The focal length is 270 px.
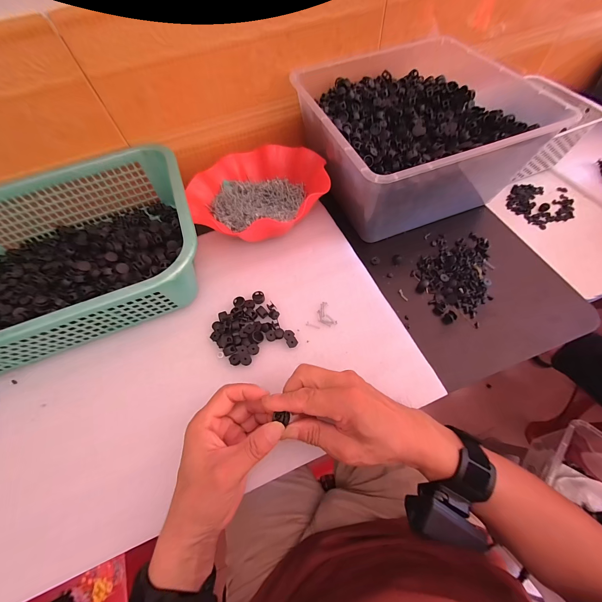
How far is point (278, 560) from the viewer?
0.368m

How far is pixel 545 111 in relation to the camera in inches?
14.88

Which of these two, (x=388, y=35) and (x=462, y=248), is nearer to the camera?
(x=462, y=248)

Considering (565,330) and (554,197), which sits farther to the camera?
(554,197)

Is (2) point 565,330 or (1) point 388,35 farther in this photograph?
(1) point 388,35

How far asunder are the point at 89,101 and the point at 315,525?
0.688 m

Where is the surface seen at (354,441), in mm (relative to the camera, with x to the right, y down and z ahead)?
(47, 123, 236)

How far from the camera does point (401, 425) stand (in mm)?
245

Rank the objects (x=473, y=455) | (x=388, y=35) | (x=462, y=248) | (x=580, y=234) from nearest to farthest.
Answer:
(x=473, y=455) < (x=462, y=248) < (x=388, y=35) < (x=580, y=234)

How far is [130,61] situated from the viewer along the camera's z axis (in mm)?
366

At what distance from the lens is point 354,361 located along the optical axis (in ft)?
1.099

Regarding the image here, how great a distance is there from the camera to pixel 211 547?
0.808 feet

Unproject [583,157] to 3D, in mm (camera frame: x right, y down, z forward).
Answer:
(701, -357, 669)

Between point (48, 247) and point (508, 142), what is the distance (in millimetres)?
707

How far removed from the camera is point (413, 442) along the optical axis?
0.243 meters

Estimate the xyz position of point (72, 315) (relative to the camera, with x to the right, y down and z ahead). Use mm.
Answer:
(-257, 16, 302)

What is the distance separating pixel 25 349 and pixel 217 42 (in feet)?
1.586

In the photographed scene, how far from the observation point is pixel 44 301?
1.241ft

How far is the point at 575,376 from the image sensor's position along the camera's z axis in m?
0.687

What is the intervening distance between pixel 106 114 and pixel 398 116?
45.7cm

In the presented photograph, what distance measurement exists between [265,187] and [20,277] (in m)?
0.417

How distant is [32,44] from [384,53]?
0.506 meters

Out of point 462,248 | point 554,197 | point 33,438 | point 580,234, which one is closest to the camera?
point 33,438
